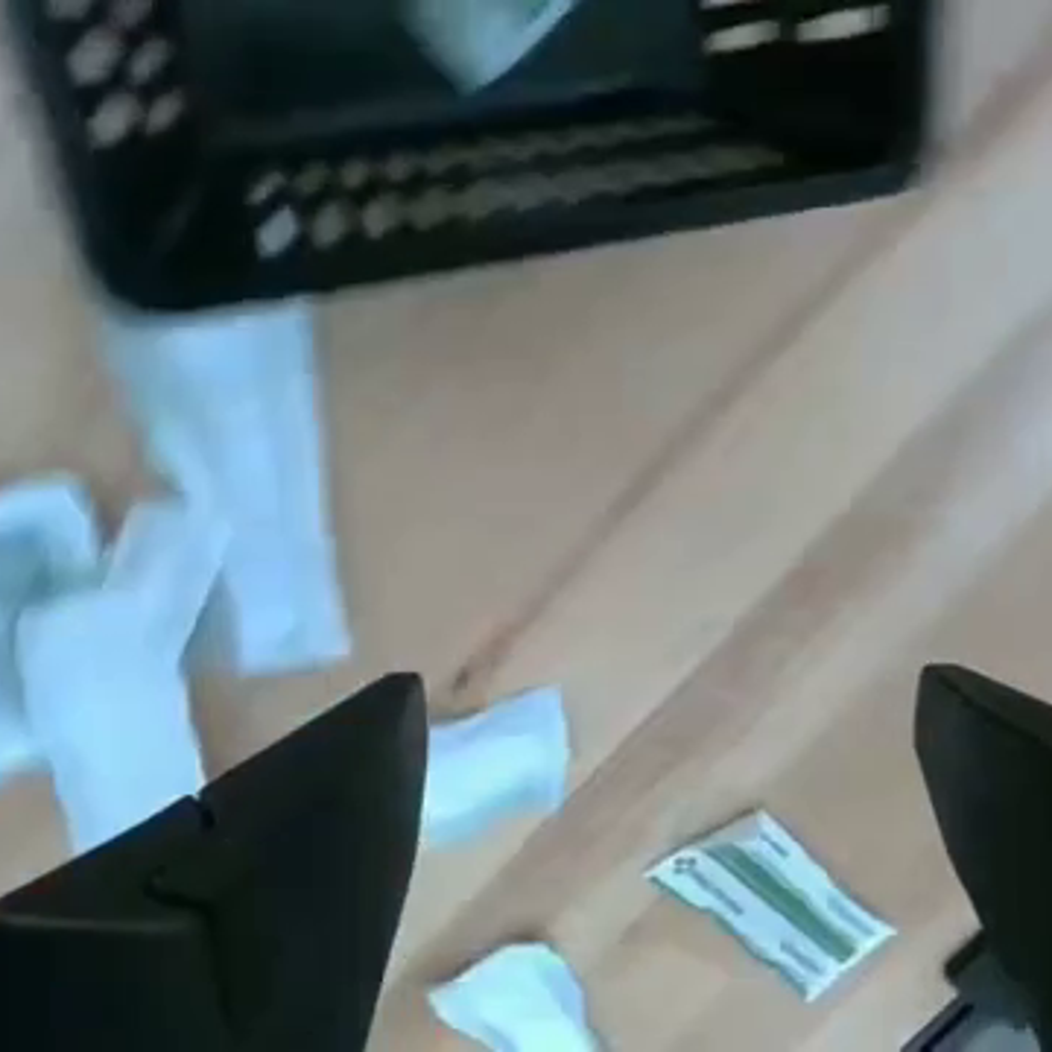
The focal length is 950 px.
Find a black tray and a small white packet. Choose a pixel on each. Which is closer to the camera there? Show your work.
Black tray: at (287, 165), depth ≈ 14.6 cm
Small white packet: at (495, 749), depth ≈ 21.1 cm
Compare the depths: 14.6 < 21.1
Closer to the camera: black tray
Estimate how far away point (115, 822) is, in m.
0.187
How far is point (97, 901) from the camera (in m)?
0.057
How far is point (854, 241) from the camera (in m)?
0.189
